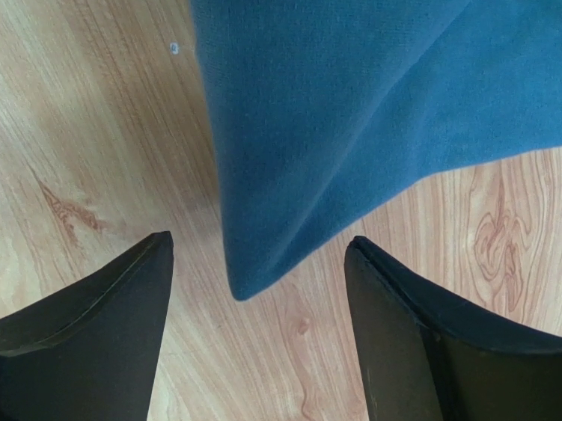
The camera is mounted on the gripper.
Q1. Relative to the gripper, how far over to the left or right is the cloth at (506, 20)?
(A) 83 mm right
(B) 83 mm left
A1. A

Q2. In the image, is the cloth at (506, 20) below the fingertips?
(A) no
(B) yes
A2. A

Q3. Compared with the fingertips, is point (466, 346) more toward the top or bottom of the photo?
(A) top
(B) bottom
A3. B

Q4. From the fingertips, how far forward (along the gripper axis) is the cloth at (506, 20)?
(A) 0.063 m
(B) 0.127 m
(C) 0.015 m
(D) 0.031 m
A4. A

